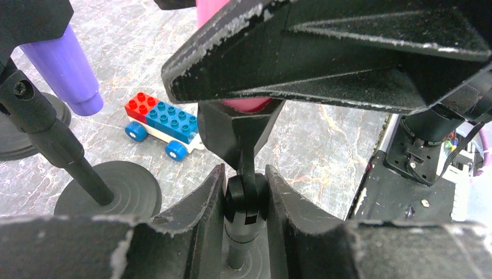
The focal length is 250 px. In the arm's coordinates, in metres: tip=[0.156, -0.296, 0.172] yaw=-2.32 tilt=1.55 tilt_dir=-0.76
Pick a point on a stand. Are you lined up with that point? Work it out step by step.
Stand: at (17, 149)
Going straight down, the gripper lands at: (233, 247)
Gap right in the image ≈ -0.267 m
Gap up in the image ≈ 0.104 m
Image right, in the arm's axes = (cos(yaw), sin(yaw)) = (cos(-2.32), sin(-2.32)) = (-0.681, -0.732)
Image up, in the arm's axes = (-sin(yaw), cos(yaw)) = (0.732, -0.681)
Move = gap right × image right + gap up × image up = -0.267 × (-0.681, -0.732) + 0.104 × (0.732, -0.681) = (0.258, 0.125) m
Goal = tip + move = (0.156, -0.296) + (0.258, 0.125) = (0.414, -0.171) m
Length of the move = √(0.258² + 0.125²) = 0.287 m
Lined up (within 0.02 m)? 0.287 ≥ 0.02, so no
